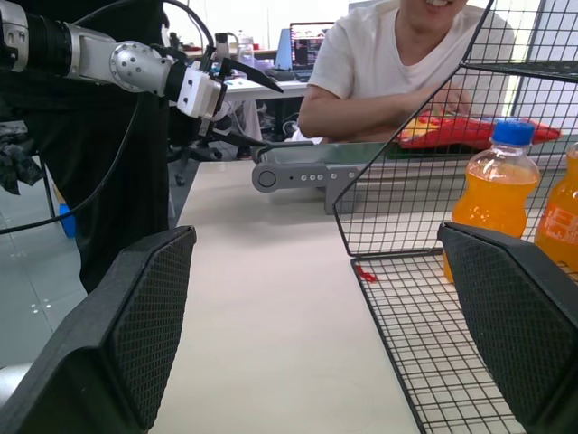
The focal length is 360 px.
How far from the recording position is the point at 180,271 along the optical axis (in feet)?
0.27

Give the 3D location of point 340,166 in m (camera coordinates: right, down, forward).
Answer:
(0.071, -0.061, 0.469)

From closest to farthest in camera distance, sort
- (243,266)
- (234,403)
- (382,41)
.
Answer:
(234,403)
(243,266)
(382,41)

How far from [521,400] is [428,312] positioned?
0.904ft

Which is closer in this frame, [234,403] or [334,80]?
[234,403]

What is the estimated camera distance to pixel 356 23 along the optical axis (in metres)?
0.81

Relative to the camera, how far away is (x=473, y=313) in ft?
0.28

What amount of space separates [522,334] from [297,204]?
0.46 metres

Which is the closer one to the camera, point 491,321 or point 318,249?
point 491,321

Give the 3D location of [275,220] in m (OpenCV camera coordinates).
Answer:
(-0.013, 0.009, 0.488)

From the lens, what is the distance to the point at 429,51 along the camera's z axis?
79.9 centimetres

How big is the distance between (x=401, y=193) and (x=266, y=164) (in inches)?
7.90

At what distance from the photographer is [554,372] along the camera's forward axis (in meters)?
0.06

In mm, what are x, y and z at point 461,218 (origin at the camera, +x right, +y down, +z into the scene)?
(161, 5, 325)

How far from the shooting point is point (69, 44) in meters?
0.38

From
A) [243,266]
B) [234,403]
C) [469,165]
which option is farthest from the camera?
[243,266]

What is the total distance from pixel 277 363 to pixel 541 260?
0.24 metres

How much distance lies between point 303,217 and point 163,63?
0.851 feet

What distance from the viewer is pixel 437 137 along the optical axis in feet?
1.76

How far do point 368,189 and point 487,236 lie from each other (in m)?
0.43

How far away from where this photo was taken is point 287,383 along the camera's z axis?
0.26 meters

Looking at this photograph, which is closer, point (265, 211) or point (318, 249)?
point (318, 249)

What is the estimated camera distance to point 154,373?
0.227 feet
